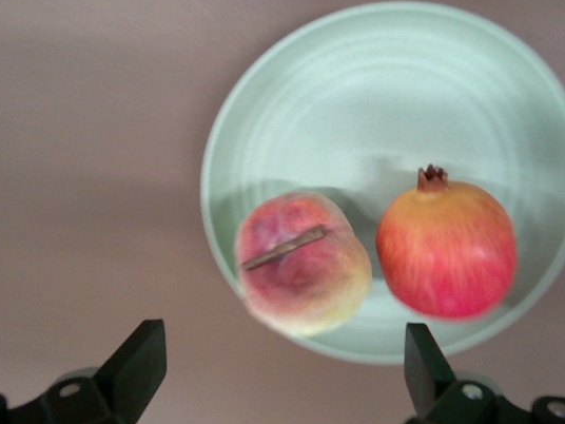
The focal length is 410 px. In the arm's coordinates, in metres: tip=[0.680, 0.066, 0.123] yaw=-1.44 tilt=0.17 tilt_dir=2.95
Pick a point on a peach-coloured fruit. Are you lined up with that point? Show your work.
Peach-coloured fruit: at (304, 262)
Going straight down, the gripper lands at: (298, 273)
Error right in the image: about 0.003 m
Error up in the image: about 0.005 m
Image right, in the arm's axes = (cos(yaw), sin(yaw)) = (cos(-1.44), sin(-1.44)) = (0.130, -0.991)
Image up, in the arm's axes = (-sin(yaw), cos(yaw)) = (0.991, 0.130)
Move = error right * image right + error up * image up = 0.003 * (0.130, -0.991) + 0.005 * (0.991, 0.130) = (0.005, -0.002) m
Goal = tip + move = (0.680, 0.066) + (0.005, -0.002) = (0.685, 0.064) m
Length of the move = sqrt(0.005^2 + (-0.002)^2) = 0.005 m
Lined up (within 0.02 m)? 0.005 < 0.02, so yes
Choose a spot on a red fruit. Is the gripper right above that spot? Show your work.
Red fruit: at (447, 250)
Going straight down, the gripper lands at: (298, 273)
Error right in the image: about 0.077 m
Error up in the image: about 0.010 m
Image right, in the arm's axes = (cos(yaw), sin(yaw)) = (cos(-1.44), sin(-1.44)) = (0.130, -0.991)
Image up, in the arm's axes = (-sin(yaw), cos(yaw)) = (0.991, 0.130)
Move = error right * image right + error up * image up = 0.077 * (0.130, -0.991) + 0.010 * (0.991, 0.130) = (0.020, -0.075) m
Goal = tip + move = (0.680, 0.066) + (0.020, -0.075) = (0.700, -0.009) m
Length of the move = sqrt(0.020^2 + (-0.075)^2) = 0.078 m
Lined up (within 0.02 m)? 0.078 >= 0.02, so no
